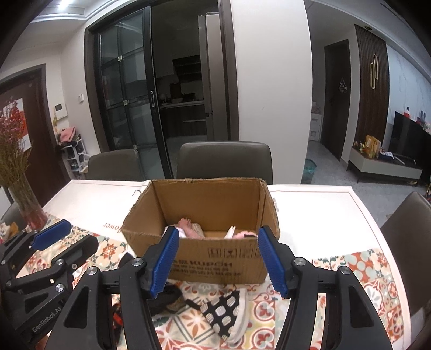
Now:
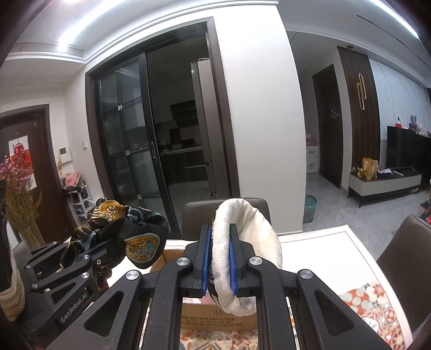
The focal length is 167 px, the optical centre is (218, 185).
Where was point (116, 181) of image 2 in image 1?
[112, 133]
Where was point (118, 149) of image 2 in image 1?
[116, 101]
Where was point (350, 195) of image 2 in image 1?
[349, 168]
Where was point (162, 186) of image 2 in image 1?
[159, 136]
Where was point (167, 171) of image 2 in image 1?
[165, 125]
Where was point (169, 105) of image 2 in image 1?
[172, 59]
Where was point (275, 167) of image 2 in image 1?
[277, 124]
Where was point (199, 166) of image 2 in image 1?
[198, 120]
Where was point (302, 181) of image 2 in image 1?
[304, 142]
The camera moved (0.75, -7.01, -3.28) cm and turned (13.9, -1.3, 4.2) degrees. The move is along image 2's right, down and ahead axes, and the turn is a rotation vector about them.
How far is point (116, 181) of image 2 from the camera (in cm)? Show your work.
Same point in image 1: (112, 133)
Lens distortion: too large to triangulate
Depth ≈ 168.9 cm
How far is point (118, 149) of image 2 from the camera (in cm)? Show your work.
Same point in image 1: (116, 101)
Lens distortion: too large to triangulate
Depth ≈ 154.4 cm
